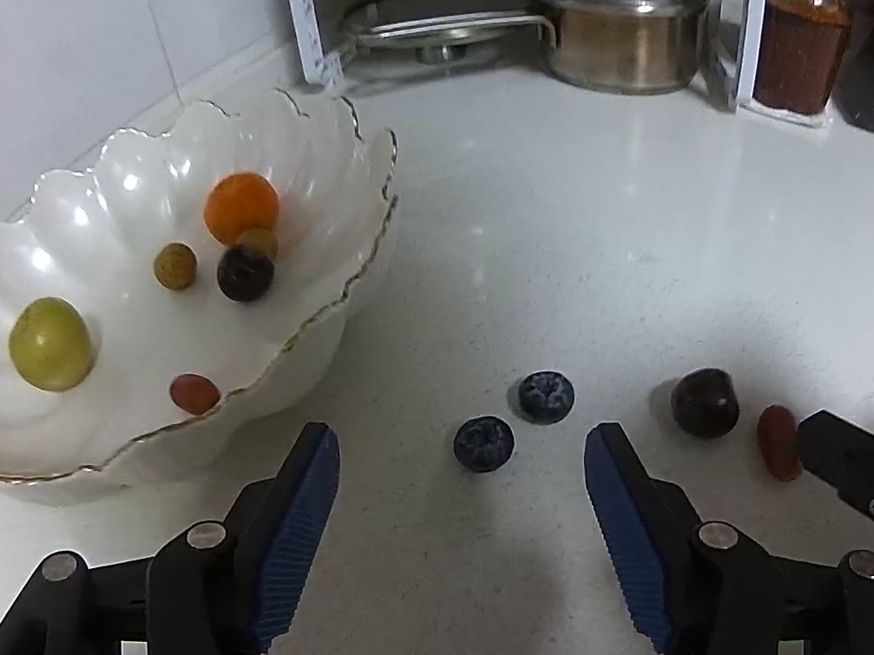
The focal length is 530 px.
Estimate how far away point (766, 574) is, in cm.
6.0
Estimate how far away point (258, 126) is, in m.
0.32
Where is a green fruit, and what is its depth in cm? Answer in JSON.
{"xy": [49, 338], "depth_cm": 20.5}
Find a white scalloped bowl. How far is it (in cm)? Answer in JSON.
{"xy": [88, 237], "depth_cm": 29.2}
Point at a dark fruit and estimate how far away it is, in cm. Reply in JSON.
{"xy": [706, 409], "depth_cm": 18.4}
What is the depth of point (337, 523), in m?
0.18
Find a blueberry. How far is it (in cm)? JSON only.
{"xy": [483, 441], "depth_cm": 19.2}
